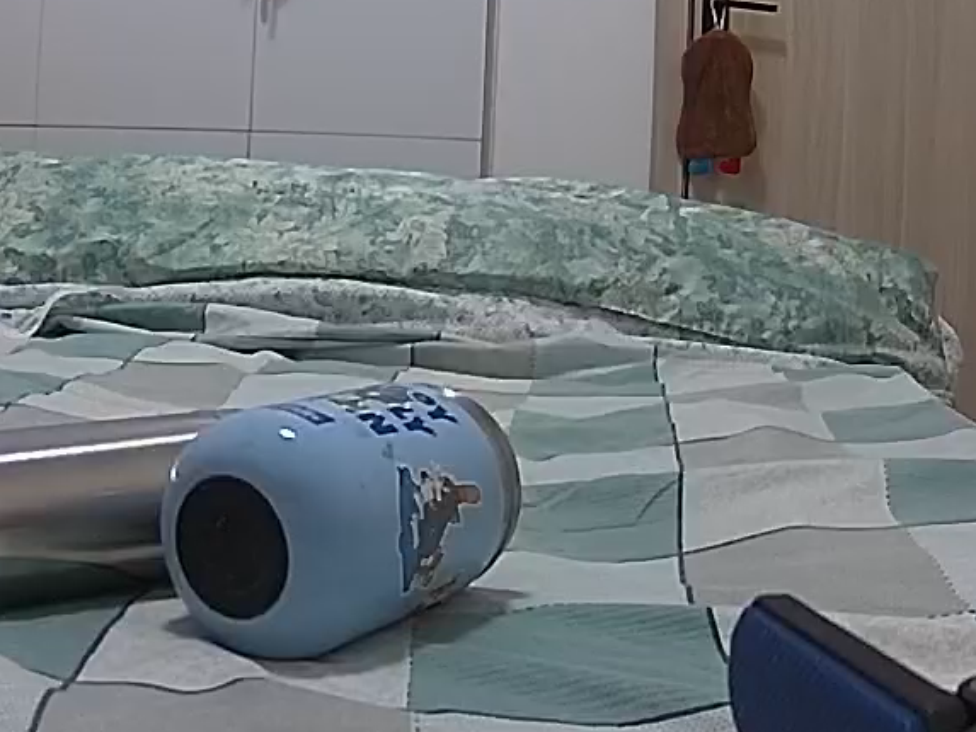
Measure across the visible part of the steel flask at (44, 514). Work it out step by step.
True size: about 6.2 cm
Opposite edges: (36, 426), (53, 599)
Size in pixels = sqrt((53 - 36)^2 + (599 - 426)^2) = 174 px
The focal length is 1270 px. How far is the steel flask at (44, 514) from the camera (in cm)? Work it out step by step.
Distance = focal length * true size / size in pixels = 1270 * 6.2 / 174 = 45.3 cm
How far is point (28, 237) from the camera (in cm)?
121.6
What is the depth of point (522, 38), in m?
2.292
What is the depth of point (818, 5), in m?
2.206
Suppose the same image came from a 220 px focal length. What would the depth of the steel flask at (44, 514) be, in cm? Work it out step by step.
Distance = focal length * true size / size in pixels = 220 * 6.2 / 174 = 7.8 cm
